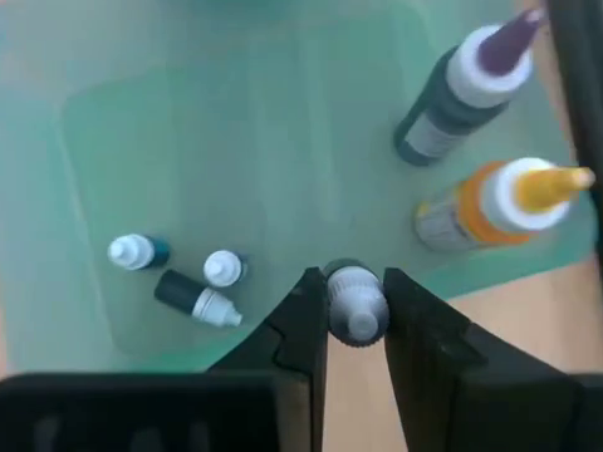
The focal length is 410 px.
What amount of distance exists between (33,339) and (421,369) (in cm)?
24.4

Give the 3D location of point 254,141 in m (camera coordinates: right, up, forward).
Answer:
(-0.028, 0.051, 0.246)

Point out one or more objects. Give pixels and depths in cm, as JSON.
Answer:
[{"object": "dark bottle", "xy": [457, 93], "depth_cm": 15.7}, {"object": "white-capped bottle", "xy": [353, 301], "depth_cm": 9.2}]

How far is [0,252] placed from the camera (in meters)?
0.240

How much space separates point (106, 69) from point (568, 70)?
0.289 meters

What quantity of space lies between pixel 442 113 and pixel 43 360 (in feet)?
0.824

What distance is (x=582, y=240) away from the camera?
0.785 feet

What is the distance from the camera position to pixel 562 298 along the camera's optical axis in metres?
0.237

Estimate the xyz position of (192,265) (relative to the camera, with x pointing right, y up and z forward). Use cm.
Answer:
(-6.4, -2.3, 23.8)

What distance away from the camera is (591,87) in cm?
23.9

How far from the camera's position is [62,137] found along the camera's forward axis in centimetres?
24.7

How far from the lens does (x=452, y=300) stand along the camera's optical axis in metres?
0.238

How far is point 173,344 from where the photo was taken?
0.234m

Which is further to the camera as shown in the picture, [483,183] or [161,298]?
[161,298]

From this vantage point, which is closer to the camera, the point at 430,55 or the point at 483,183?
the point at 483,183

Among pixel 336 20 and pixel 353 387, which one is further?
pixel 336 20

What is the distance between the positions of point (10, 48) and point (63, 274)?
0.147 m

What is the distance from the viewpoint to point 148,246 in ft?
0.692
